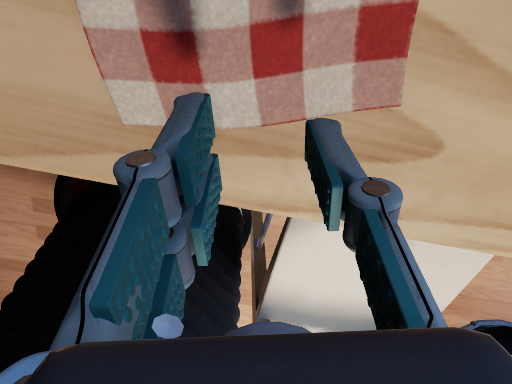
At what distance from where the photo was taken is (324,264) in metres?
0.71

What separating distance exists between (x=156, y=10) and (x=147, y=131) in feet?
0.21

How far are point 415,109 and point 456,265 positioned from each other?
631 millimetres

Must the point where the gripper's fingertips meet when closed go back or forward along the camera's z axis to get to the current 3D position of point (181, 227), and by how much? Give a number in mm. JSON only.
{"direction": "back", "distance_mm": 22}

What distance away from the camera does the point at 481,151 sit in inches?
8.47

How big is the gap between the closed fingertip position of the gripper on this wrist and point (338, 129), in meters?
0.03

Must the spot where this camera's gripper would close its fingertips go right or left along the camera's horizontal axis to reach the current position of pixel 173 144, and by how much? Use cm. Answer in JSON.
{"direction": "left", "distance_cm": 2.6}

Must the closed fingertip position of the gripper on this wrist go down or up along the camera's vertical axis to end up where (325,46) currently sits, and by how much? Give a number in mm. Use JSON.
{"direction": "up", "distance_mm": 63}

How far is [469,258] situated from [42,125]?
2.483ft

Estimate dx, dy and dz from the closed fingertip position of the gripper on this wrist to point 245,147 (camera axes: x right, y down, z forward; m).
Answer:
(-0.008, -0.016, 0.080)

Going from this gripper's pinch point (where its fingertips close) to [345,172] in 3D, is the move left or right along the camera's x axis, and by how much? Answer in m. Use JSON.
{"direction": "right", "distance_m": 0.025}

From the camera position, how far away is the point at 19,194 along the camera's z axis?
3.799ft

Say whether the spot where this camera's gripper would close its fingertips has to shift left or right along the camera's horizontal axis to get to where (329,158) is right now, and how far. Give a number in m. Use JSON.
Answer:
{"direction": "right", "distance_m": 0.022}

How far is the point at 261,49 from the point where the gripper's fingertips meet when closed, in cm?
7.8

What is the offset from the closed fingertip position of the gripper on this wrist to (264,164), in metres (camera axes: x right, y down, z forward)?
(0.003, -0.007, 0.087)

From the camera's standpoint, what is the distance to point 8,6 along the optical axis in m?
0.17

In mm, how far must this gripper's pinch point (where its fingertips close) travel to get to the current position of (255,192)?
99

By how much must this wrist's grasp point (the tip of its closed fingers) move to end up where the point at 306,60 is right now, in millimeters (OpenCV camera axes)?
(24, -57, 50)

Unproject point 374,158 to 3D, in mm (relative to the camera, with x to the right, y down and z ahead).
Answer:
(73, -21, 217)

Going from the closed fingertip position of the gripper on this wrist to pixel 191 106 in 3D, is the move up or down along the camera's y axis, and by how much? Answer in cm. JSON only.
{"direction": "up", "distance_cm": 1.9}
